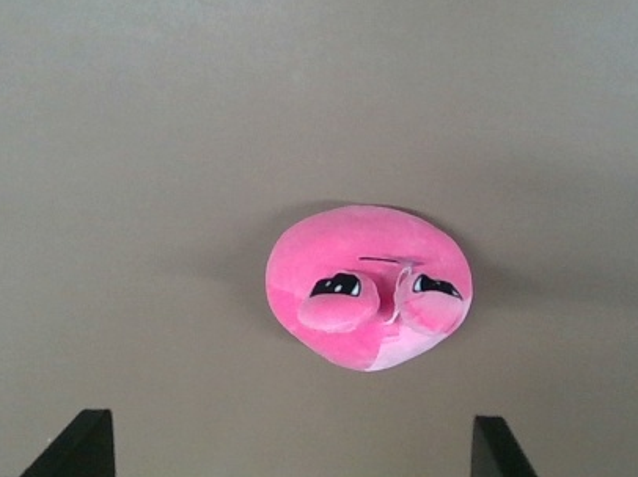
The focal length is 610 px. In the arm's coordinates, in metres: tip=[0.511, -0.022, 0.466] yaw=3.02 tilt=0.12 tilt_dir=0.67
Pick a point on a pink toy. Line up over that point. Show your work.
Pink toy: pixel (370, 287)
Going straight down, the gripper lands at: (355, 217)
Gap right in the picture ≈ 0.015 m
Gap up in the picture ≈ -0.038 m
Picture right, in the arm's axes = (cos(yaw), sin(yaw)) = (cos(3.02), sin(3.02)) = (-0.993, 0.121)
Picture up, in the arm's axes = (-sin(yaw), cos(yaw)) = (-0.121, -0.993)
Move = gap right × picture right + gap up × picture up = 0.015 × (-0.993, 0.121) + (-0.038) × (-0.121, -0.993) = (-0.010, 0.040) m
New position = tip + move = (0.511, -0.022) + (-0.010, 0.040) = (0.501, 0.018) m
Distance to move = √((-0.010)² + 0.040²) = 0.041 m
Lined up to begin with (within 0.02 m)? 0.041 ≥ 0.02, so no
